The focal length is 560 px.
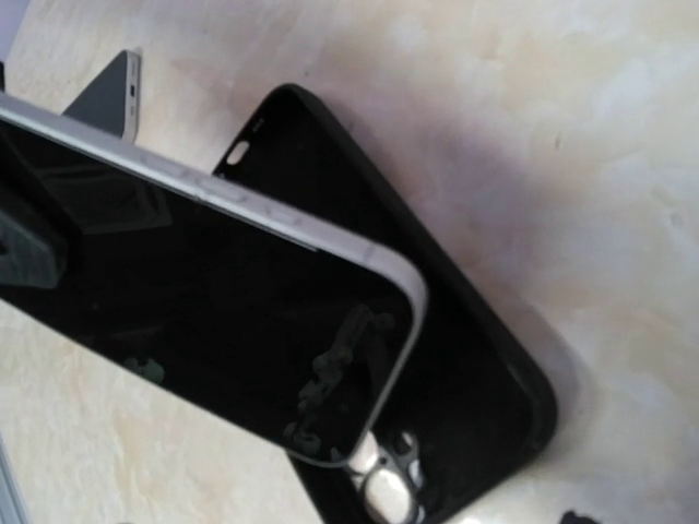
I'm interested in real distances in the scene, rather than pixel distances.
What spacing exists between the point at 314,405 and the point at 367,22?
13.4 cm

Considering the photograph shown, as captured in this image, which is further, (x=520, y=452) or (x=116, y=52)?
(x=116, y=52)

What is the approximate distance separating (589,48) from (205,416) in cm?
18.3

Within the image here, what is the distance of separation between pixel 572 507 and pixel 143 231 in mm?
117

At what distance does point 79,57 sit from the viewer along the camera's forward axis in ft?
1.25

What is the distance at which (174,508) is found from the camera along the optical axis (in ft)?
0.71

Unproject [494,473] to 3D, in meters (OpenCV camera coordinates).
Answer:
(0.037, 0.052, 0.131)

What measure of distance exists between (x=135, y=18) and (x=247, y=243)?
28.6cm

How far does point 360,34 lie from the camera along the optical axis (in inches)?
7.51

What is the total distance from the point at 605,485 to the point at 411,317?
63mm

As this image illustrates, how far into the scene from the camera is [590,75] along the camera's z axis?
0.13m

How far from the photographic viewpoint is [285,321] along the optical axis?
119mm

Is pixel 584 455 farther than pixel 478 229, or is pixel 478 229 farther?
pixel 478 229

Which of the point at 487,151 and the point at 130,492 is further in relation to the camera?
the point at 130,492

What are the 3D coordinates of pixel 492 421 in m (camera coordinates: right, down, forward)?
(0.037, 0.040, 0.134)

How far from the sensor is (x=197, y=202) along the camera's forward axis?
0.358ft

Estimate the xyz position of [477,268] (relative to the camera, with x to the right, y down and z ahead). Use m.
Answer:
(0.036, 0.001, 0.147)

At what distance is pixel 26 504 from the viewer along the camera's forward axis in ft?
1.06

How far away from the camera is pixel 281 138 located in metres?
0.20

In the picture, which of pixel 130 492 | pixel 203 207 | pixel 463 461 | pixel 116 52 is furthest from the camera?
pixel 116 52

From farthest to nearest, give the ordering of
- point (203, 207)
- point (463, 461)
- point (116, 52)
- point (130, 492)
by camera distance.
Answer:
point (116, 52) → point (130, 492) → point (463, 461) → point (203, 207)

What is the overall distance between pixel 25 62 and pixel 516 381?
558 millimetres

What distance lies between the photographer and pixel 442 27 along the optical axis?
168 millimetres
